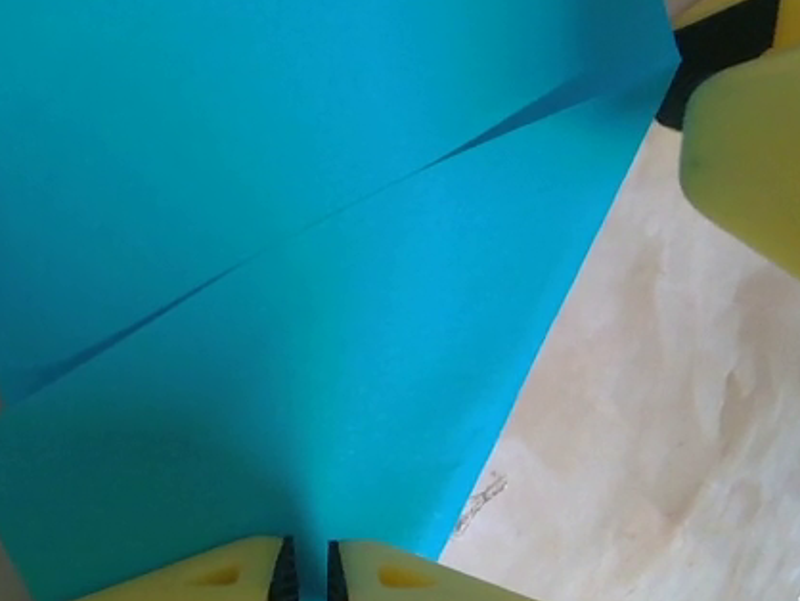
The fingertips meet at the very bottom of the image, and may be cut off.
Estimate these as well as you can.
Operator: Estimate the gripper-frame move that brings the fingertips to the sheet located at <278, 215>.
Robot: 0.4 centimetres to the left, then 4.4 centimetres up, then 0.8 centimetres forward.
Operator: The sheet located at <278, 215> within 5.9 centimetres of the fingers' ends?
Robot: Yes.
